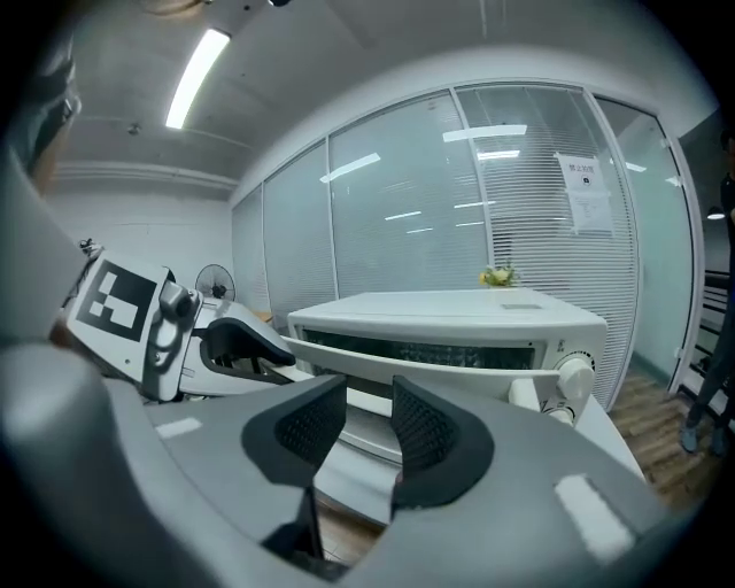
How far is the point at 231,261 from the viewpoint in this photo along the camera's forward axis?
2.385 m

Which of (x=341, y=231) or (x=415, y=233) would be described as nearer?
(x=415, y=233)

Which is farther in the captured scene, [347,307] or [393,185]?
[393,185]

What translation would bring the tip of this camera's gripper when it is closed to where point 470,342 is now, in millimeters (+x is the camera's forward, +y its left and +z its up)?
(51, -109, 0)

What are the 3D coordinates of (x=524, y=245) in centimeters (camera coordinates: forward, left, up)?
(75.0, -85.0, 24.8)

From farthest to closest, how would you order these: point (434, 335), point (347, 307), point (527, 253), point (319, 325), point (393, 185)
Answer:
point (393, 185) → point (527, 253) → point (347, 307) → point (319, 325) → point (434, 335)

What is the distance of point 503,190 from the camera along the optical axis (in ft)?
2.471

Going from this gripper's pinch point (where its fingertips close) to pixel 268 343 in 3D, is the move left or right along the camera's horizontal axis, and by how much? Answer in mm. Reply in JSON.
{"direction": "left", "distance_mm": 97}

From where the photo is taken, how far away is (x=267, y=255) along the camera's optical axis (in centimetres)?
185.2

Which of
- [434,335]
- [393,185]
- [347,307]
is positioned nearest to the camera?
[434,335]

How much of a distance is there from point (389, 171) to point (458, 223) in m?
0.596

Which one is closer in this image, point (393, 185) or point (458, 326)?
point (458, 326)

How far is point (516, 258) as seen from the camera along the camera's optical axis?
0.783 metres

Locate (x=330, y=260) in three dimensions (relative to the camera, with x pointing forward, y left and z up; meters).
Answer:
(1.397, 0.328, 0.249)

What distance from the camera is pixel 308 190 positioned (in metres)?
1.427

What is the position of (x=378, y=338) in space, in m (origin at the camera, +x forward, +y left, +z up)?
(0.211, -0.011, -0.060)

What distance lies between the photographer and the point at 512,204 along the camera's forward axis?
74.5cm

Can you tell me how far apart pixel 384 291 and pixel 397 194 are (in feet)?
2.189

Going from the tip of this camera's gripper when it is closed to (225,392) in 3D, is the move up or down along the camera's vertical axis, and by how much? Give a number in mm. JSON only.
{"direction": "down", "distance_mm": 33}

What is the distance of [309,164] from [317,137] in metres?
0.296

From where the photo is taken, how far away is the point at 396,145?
1006mm

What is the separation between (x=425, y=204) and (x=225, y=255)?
3001mm

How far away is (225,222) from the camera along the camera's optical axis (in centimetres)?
230.7

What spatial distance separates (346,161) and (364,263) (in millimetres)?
866

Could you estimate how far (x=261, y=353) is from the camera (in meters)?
0.166

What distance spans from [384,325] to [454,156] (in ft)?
3.930

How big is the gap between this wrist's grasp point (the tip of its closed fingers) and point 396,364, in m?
0.041
